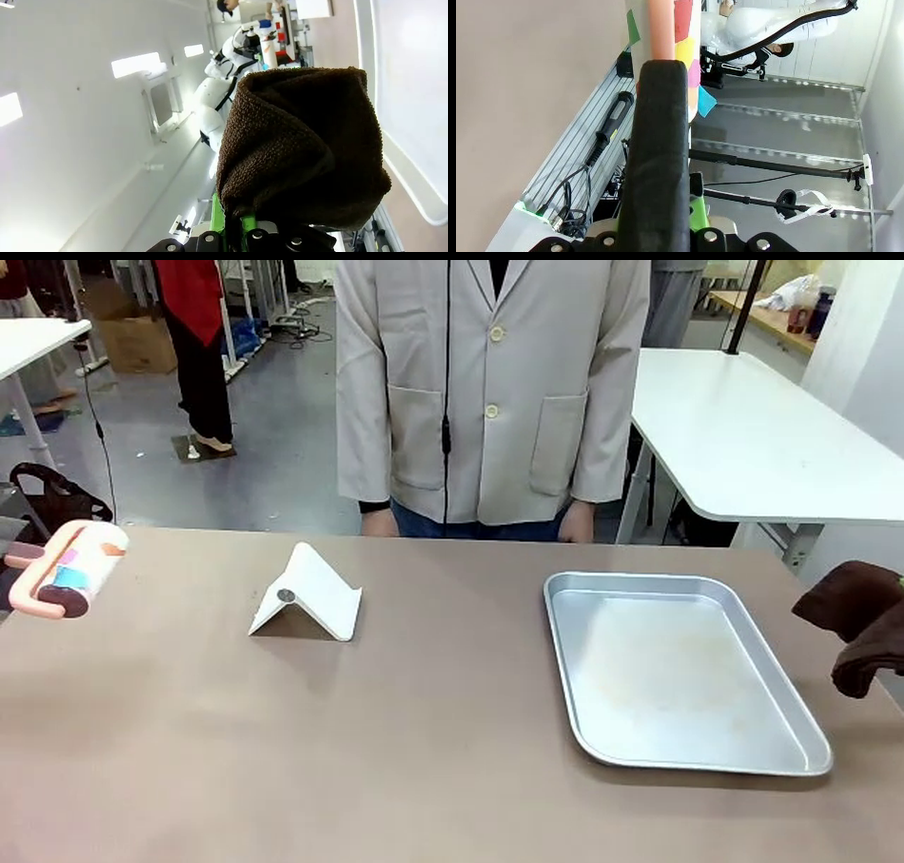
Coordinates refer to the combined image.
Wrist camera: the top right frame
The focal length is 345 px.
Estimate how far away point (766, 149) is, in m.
3.50
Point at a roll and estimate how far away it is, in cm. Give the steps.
Location: (665, 10)
Opposite edges: (648, 4), (673, 4)
Size in pixels = 673 - 648 = 25 px
Actual size ≈ 1.1 cm
Distance from the camera = focal length * actual size / size in pixels = 345 * 1.1 / 25 = 15.2 cm
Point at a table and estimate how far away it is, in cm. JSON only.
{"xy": [473, 44], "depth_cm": 31.2}
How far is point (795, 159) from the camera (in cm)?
333.5
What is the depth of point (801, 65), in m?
4.14
